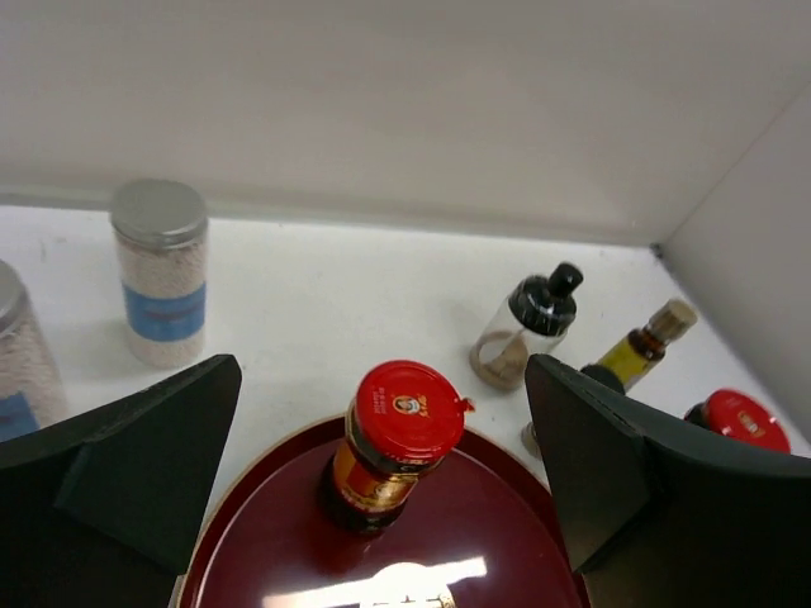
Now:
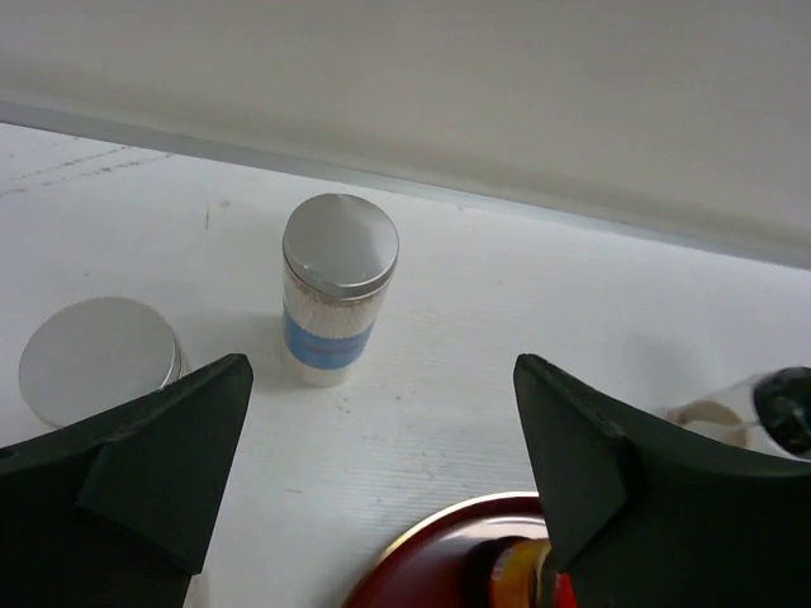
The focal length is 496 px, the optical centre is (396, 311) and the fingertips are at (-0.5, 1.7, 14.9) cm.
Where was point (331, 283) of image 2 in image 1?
[155, 232]
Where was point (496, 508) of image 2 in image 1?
[333, 429]
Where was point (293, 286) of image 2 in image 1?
[126, 250]
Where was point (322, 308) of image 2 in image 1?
[152, 261]
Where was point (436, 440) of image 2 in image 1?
[282, 393]
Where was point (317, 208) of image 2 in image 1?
[138, 186]
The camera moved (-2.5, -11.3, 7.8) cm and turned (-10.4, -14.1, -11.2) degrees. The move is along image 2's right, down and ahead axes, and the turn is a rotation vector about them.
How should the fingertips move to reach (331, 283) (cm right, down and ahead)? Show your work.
Match in image 1: (155, 232)
Lens distortion: small
Corrected for the turn = (155, 232) rotated by (10.4, 14.1, 11.2) degrees = (311, 113)
Parallax in y = 113 - 283 = -170 px
Pixels from centre = 113 - 311 = -198 px
Depth = (focal length * move down - pixels from centre * move ahead) / parallax = (496 * (-11.3) - (-198) * 7.8) / (-170) = (-5604.8 - (-1544.4)) / (-170) = -4060.4 / (-170) = 23.9 cm
Right of the camera = (x - centre x) * depth / focal length = (331 - 396) * 23.9 / 496 = -3.1 cm
Down from the camera = (y - centre y) * depth / focal length = (283 - 311) * 23.9 / 496 = -1.3 cm
Offset = (right, down, depth) - fingertips = (-3.1, -1.3, 23.9) - (-0.5, 1.7, 14.9) = (-2.6, -3.0, 9.0) cm
Between the fingers? no
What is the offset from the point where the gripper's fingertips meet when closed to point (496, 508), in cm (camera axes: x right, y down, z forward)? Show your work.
Match in image 1: (333, 429)
Lens distortion: small
Corrected for the turn = (333, 429) rotated by (10.4, 14.1, 11.2) degrees = (443, 334)
Parallax in y = 334 - 508 = -174 px
Pixels from centre = 334 - 311 = 23 px
Depth = (focal length * move down - pixels from centre * move ahead) / parallax = (496 * (-11.3) - 23 * 7.8) / (-174) = (-5604.8 - 179.4) / (-174) = -5784.2 / (-174) = 33.2 cm
Right of the camera = (x - centre x) * depth / focal length = (496 - 396) * 33.2 / 496 = 6.7 cm
Down from the camera = (y - centre y) * depth / focal length = (508 - 311) * 33.2 / 496 = 13.2 cm
Offset = (right, down, depth) - fingertips = (6.7, 13.2, 33.2) - (-0.5, 1.7, 14.9) = (7.2, 11.5, 18.3) cm
Between the fingers? no
